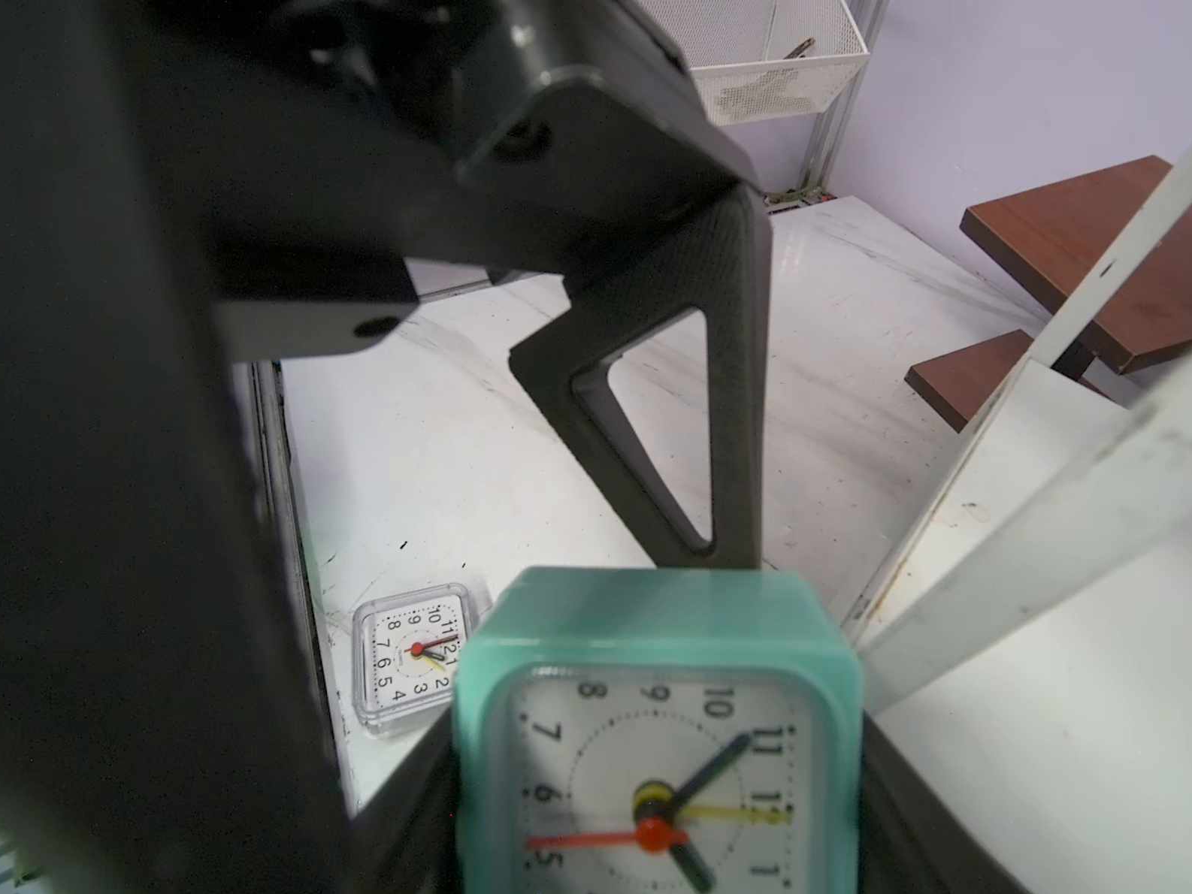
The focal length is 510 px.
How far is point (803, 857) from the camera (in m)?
0.073
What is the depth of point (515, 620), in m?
0.077
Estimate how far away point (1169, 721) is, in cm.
14.2
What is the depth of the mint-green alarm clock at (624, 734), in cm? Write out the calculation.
Physical size ≈ 5.8 cm
Edge pixels: (456, 734), (859, 734)
Size in pixels = 859 − 456 = 403 px
Distance = focal length × physical size / size in pixels = 510 × 5.8 / 403 = 7.3 cm
